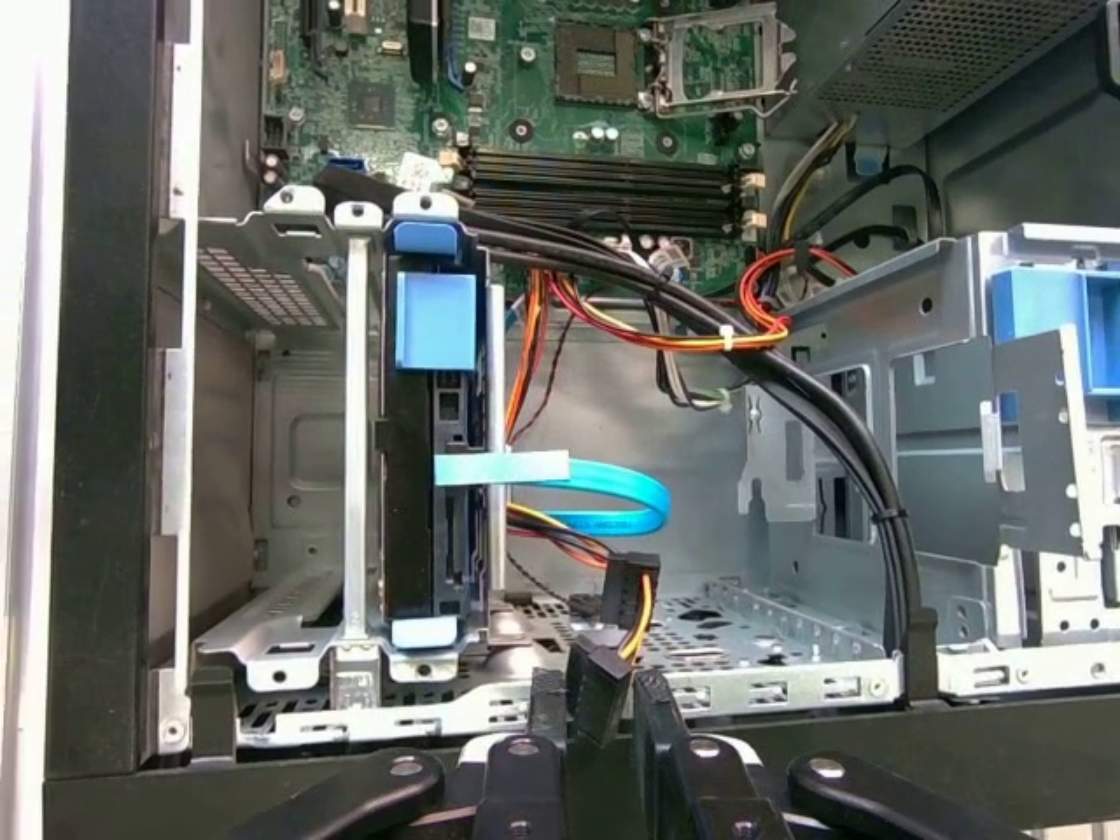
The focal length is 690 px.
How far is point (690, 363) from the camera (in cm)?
36.3
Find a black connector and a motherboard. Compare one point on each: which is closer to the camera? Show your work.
Black connector: pixel (597, 678), depth ~ 16.1 cm
Motherboard: pixel (518, 105), depth ~ 34.1 cm
Compare the depths: 16.1 < 34.1
Closer to the camera: black connector
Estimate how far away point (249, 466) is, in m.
0.312
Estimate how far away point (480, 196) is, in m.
0.328
